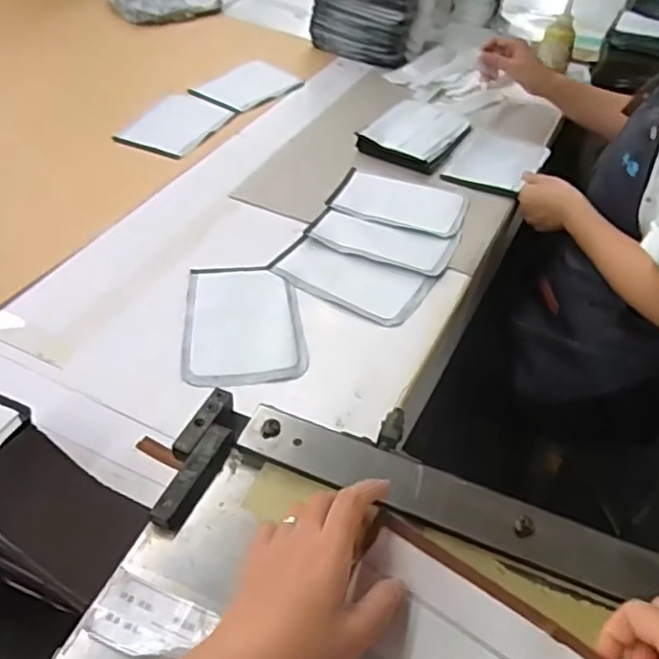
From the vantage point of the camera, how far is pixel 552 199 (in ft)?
2.918

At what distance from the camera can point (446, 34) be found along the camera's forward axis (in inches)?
51.14

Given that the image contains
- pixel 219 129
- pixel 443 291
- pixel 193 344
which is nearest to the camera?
pixel 193 344

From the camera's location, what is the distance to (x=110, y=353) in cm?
68.5

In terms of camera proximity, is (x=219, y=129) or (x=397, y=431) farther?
(x=219, y=129)

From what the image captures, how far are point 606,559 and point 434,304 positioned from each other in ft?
1.312

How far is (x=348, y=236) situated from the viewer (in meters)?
0.839

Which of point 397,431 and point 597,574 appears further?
point 397,431

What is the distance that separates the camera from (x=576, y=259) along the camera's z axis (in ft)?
3.191

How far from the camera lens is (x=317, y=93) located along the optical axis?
1143 millimetres

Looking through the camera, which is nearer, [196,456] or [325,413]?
[196,456]

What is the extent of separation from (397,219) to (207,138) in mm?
355

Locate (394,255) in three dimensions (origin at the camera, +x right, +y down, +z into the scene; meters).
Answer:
(0.084, -0.096, 0.816)

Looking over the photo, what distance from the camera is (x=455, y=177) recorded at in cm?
97.0

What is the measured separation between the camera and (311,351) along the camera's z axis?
2.289ft

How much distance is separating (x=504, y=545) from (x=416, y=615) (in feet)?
0.252

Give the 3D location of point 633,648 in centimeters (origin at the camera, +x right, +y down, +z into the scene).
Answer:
(16.3, 17.1, 33.7)

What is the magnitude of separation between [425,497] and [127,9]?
1263mm

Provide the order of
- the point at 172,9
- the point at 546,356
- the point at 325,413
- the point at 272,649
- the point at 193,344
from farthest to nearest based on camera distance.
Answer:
the point at 172,9
the point at 546,356
the point at 193,344
the point at 325,413
the point at 272,649

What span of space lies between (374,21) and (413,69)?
0.115m

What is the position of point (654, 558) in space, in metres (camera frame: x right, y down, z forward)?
(0.205, 0.145, 0.397)

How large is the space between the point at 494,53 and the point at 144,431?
83.4cm

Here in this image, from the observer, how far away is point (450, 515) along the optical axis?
16.36 inches
